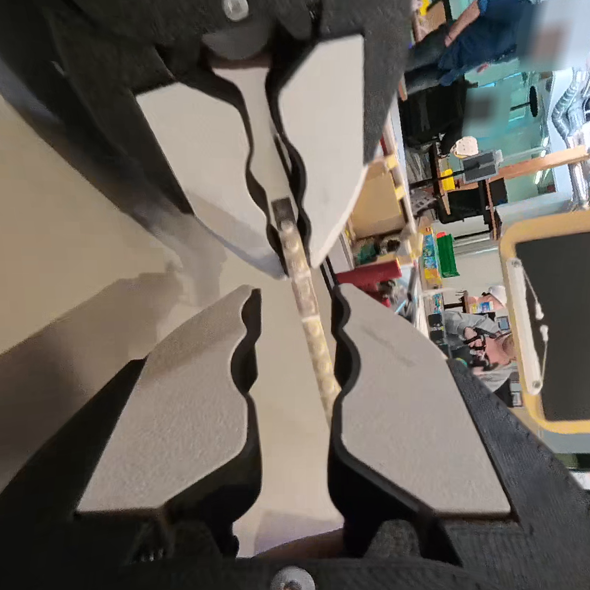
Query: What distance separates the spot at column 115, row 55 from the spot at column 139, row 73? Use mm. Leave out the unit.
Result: 6
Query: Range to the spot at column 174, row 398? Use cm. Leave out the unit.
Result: 8.3
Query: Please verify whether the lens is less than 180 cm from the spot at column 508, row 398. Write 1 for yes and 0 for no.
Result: 0
